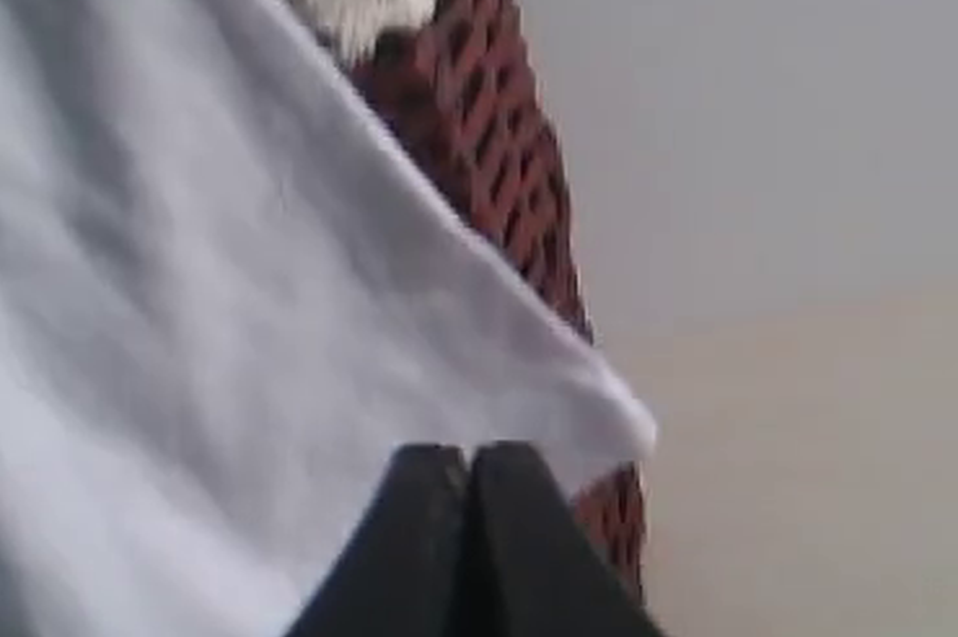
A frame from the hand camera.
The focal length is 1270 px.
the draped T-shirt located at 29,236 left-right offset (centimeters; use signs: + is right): -7.3
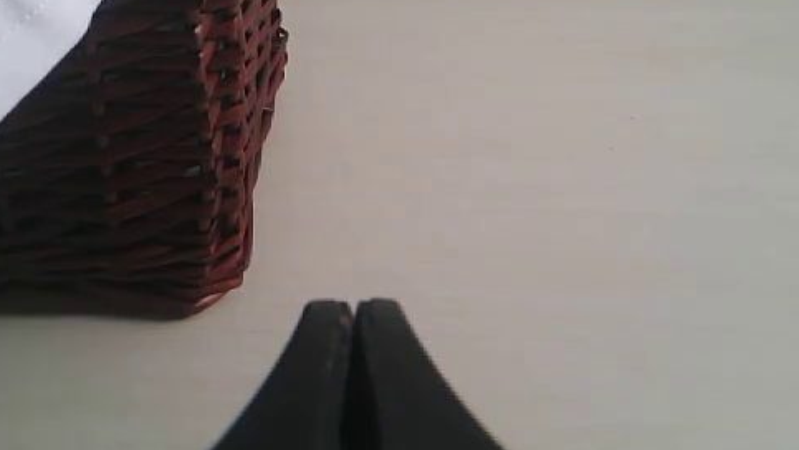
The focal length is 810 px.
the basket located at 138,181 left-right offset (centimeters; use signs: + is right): -8.0
